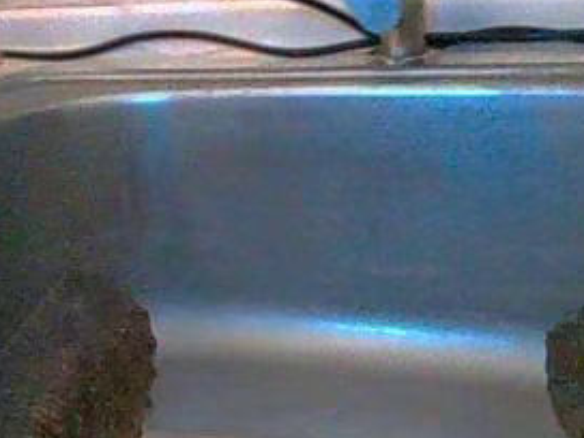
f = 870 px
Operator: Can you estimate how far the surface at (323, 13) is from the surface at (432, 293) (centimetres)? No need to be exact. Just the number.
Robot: 20
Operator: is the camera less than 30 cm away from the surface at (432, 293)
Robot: no
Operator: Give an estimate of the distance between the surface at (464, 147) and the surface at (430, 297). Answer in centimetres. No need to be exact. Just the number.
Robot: 10
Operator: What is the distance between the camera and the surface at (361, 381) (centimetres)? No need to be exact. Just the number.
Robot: 52
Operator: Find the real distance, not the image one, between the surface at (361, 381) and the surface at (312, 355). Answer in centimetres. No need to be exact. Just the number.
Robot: 4
